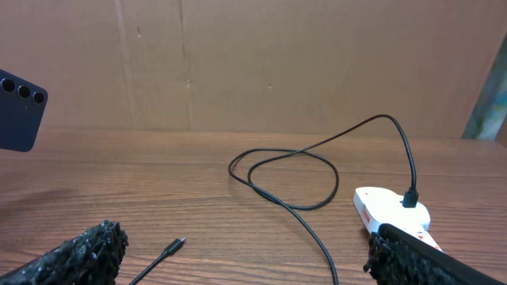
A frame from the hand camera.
how far till the fingertips are even with the phone located at (24,97)
Answer in mm. Number only.
197
The gripper needs to line up with the phone located at (24,97); what side-to-side move does that take in mm?
left: 247
